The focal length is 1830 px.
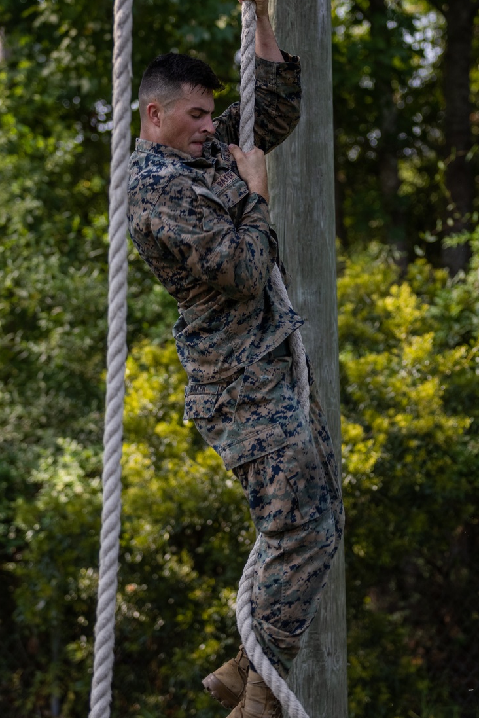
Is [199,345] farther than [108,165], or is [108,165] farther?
[108,165]

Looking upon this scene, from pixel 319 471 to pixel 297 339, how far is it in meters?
0.37

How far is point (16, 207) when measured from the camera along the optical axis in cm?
1438

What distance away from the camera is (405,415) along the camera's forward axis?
404 inches

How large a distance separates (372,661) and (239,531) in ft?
3.39

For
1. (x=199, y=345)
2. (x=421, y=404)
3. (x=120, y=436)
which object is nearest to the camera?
(x=120, y=436)

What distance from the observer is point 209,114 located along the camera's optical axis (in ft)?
16.4

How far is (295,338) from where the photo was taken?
15.8ft

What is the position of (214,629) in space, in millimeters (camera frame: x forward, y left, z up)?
(10370, 139, -1533)

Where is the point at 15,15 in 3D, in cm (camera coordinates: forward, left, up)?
(1474, 181, 277)

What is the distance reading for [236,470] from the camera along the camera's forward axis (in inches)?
188

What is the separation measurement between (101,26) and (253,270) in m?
10.7

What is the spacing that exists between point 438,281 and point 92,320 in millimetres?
2978

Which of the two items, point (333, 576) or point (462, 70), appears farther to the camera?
point (462, 70)

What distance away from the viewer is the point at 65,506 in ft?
37.1

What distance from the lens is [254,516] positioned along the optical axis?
465 centimetres

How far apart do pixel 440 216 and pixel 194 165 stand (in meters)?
12.7

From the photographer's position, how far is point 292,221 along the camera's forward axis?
236 inches

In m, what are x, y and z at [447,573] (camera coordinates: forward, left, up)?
(11.64, -1.32, -1.37)

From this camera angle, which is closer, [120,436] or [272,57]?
[120,436]

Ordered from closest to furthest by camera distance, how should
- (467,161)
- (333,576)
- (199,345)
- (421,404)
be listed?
(199,345) < (333,576) < (421,404) < (467,161)

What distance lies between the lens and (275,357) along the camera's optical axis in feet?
15.6

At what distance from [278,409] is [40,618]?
7.09 m
